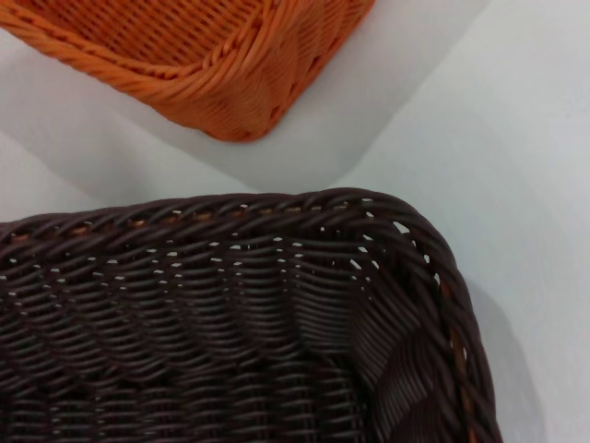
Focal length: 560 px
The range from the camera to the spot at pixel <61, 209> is 0.317 m.
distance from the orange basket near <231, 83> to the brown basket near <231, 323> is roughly 0.101 m
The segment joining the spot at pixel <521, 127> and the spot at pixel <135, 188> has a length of 0.213 m.
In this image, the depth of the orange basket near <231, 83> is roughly 0.223 m.
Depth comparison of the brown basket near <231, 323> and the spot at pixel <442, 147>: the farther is the spot at pixel <442, 147>.
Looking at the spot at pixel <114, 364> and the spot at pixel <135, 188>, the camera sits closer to the spot at pixel <114, 364>.
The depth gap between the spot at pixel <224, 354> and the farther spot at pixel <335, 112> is 0.066 m.
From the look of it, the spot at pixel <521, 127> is 0.300 m from the camera.
